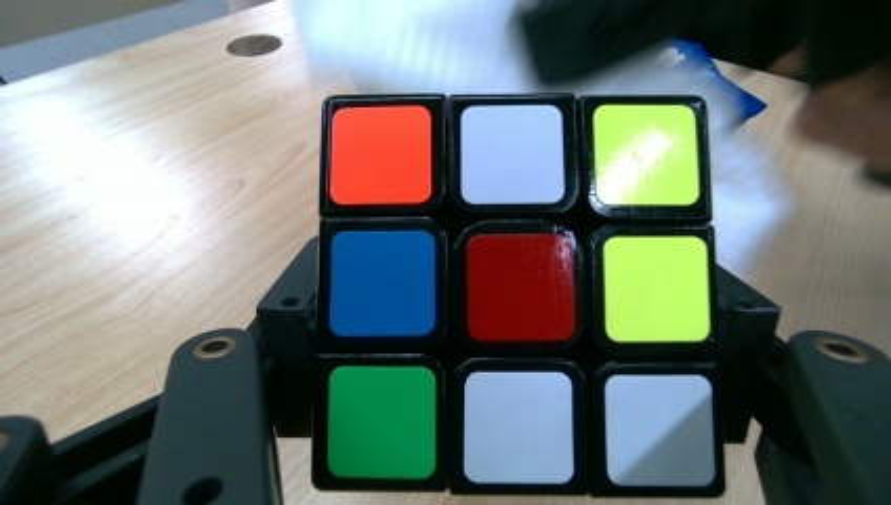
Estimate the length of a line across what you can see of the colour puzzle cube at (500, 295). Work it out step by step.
Actual size ≈ 6.1 cm
Edges: (318, 295), (715, 295)
Apparent size = 715 - 318 = 397 px
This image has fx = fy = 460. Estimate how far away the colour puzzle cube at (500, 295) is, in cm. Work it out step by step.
Distance from the camera = focal length × actual size / apparent size = 460 × 6.1 / 397 = 7.1 cm
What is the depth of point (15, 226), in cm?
24.7
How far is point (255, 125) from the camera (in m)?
0.323
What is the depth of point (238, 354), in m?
0.071
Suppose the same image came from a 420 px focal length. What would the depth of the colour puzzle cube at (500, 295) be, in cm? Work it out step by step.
Distance from the camera = focal length × actual size / apparent size = 420 × 6.1 / 397 = 6.5 cm
